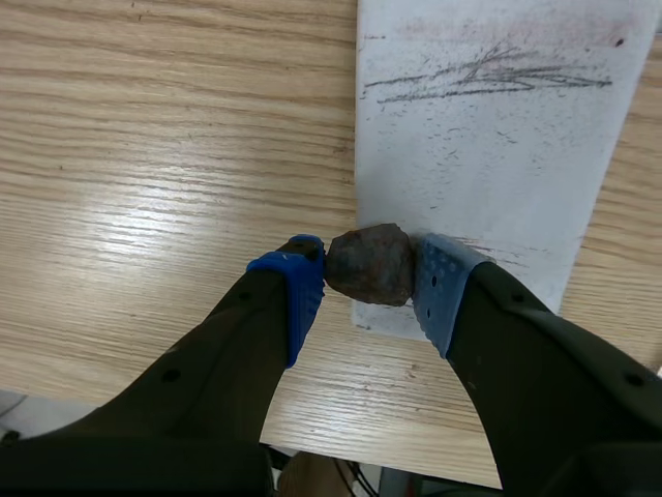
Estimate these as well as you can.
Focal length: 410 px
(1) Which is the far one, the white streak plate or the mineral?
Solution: The mineral
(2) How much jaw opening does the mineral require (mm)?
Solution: About 30 mm
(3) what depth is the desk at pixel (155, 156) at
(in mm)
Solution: About 133 mm
